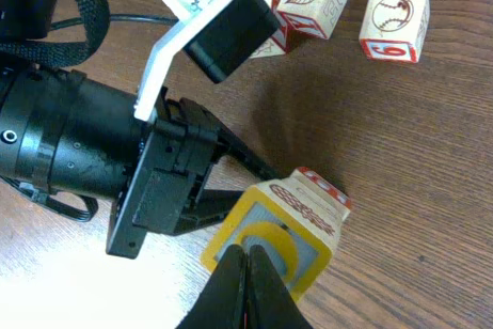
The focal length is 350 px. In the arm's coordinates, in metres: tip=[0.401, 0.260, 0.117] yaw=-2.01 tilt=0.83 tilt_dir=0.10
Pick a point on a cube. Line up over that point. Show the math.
Cube: at (398, 9)
Where the gripper would land: (351, 243)
Gap right in the picture ≈ 0.040 m
Gap up in the picture ≈ 0.124 m
Picture right, in the arm's axes = (cos(yaw), sin(yaw)) = (cos(-2.01), sin(-2.01)) = (-0.425, -0.905)
Picture up, in the arm's axes = (-sin(yaw), cos(yaw)) = (0.905, -0.425)
Move = gap right × picture right + gap up × picture up = 0.040 × (-0.425, -0.905) + 0.124 × (0.905, -0.425) = (0.095, -0.089) m
Target = tip + move = (0.401, 0.260) + (0.095, -0.089) = (0.496, 0.171) m
Distance to move = √(0.095² + (-0.089)²) = 0.130 m
Lined up to begin with (within 0.02 m)? 0.130 ≥ 0.02, so no
